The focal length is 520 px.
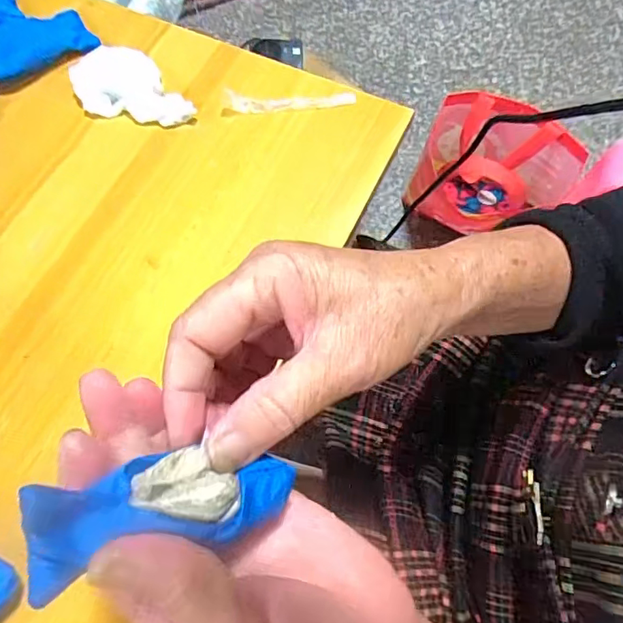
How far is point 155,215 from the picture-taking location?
1.163ft

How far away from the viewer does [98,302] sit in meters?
0.330

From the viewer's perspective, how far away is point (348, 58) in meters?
1.097

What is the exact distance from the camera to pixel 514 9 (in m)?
1.144

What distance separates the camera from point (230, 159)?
37.9 centimetres

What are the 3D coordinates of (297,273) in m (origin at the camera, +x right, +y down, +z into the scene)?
(-0.005, -0.014, 0.187)

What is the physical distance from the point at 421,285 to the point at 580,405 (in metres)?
0.146

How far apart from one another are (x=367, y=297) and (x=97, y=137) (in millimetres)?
294

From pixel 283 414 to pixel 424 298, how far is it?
6.9cm

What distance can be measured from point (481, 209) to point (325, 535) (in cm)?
77.1

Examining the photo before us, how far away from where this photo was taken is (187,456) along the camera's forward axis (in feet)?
0.608

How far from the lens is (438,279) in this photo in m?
0.204

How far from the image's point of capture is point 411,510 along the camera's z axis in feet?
1.143

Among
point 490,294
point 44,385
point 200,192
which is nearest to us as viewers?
point 490,294

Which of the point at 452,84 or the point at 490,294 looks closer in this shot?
the point at 490,294

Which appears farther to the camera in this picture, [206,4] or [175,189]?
[206,4]

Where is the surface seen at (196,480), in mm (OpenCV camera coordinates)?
(-39, 58, 176)

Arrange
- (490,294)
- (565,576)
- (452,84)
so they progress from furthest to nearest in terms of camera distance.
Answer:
1. (452,84)
2. (565,576)
3. (490,294)

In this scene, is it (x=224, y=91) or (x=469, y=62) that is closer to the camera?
(x=224, y=91)

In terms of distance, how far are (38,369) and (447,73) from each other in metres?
1.035

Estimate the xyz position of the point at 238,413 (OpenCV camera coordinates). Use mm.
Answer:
(-26, 36, 184)

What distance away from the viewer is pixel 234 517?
178mm

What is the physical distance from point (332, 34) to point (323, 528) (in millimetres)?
1155
